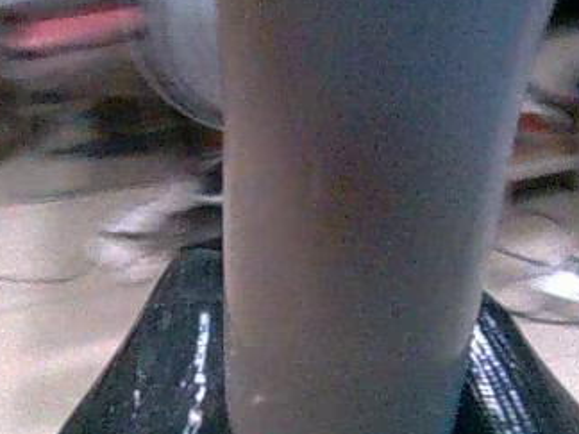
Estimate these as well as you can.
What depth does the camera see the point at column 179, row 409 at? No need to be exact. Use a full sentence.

The scene depth at the point at column 179, row 409 is 0.06 m.

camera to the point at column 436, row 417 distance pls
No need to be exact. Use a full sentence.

Measured from the camera, the point at column 436, row 417 is 0.06 m away.

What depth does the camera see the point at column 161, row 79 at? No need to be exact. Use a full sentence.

The point at column 161, row 79 is at a depth of 1.15 m.

